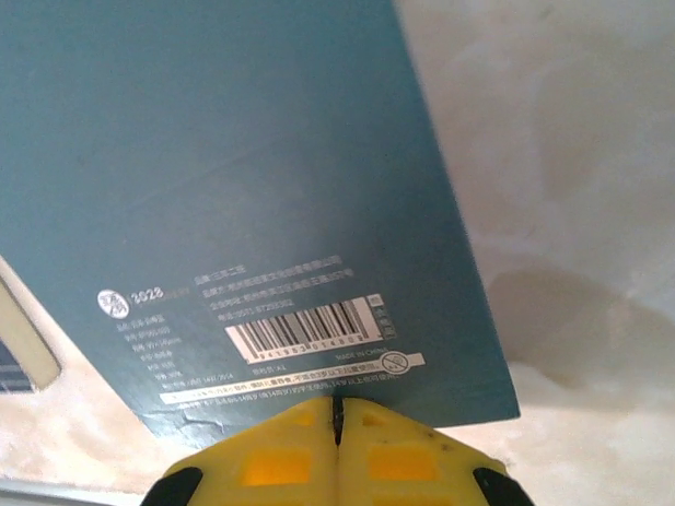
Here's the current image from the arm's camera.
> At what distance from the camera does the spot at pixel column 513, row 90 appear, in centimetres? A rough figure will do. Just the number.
7
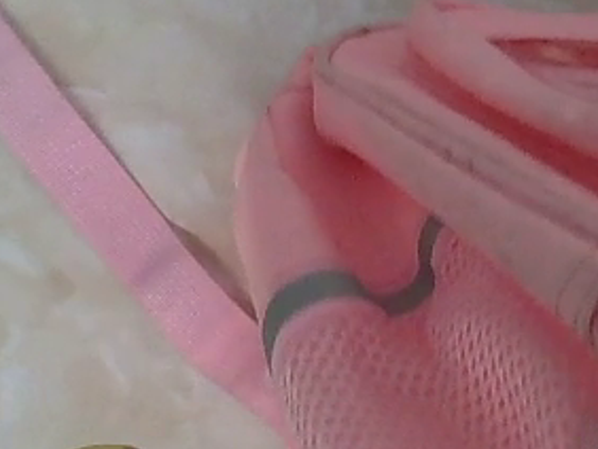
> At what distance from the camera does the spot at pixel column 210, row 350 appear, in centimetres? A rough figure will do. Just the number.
30
